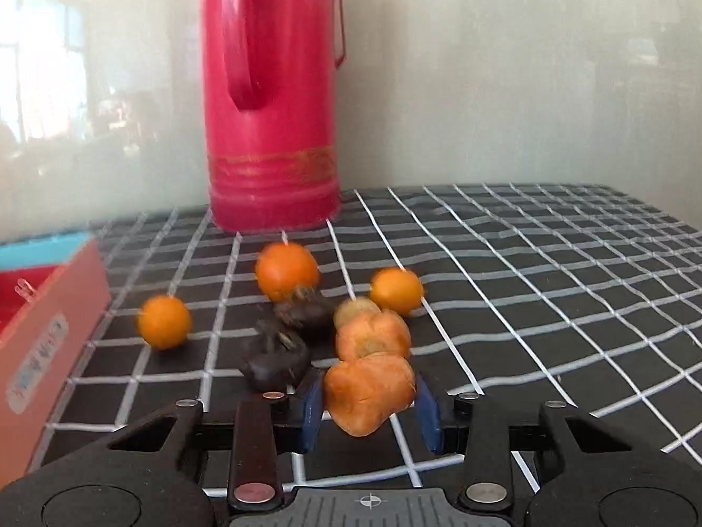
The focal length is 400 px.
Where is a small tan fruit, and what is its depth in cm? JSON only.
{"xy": [353, 308], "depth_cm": 21.9}
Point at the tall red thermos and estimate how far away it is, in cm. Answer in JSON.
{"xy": [270, 93], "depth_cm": 32.0}
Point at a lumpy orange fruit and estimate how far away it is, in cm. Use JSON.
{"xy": [369, 390], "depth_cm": 12.6}
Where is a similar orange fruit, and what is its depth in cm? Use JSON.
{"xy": [372, 335], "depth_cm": 18.7}
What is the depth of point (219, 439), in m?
0.09
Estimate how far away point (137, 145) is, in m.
0.43
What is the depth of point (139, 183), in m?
0.46
